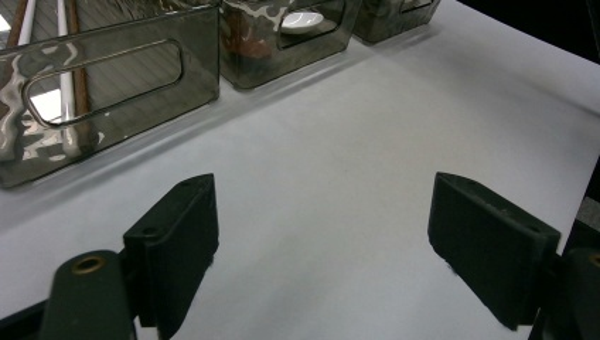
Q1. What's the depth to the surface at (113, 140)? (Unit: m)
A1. 0.198 m

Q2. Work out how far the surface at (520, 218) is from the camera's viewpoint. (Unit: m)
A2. 0.071 m

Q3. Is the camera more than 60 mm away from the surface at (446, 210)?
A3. yes

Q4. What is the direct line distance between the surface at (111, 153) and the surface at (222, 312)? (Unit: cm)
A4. 12.6 cm

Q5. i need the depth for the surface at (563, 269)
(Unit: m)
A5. 0.063 m

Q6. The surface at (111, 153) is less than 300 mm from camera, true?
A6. yes

